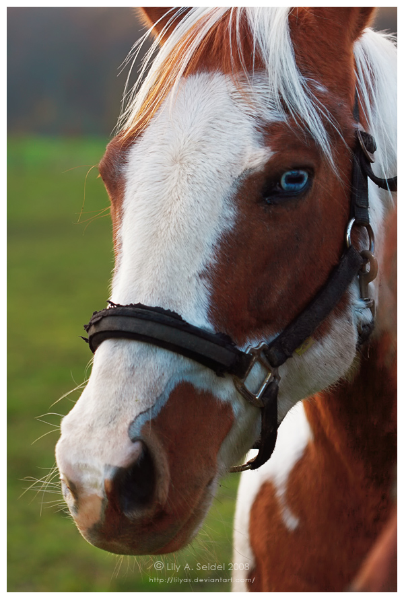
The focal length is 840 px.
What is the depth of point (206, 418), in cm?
87.9
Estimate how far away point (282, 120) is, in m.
0.914
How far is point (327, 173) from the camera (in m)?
0.941
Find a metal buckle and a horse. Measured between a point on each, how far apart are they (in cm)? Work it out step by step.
Metal buckle: at (264, 383), depth ≈ 92.4 cm
Horse: at (246, 297), depth ≈ 89.1 cm
Offset in the image plane ≈ 9.8 cm
Depth offset = 92.4 − 89.1 = 3.3 cm
Total distance = √(offset in the image plane² + depth offset²) = √(9.8² + 3.3²) = 10.3 cm
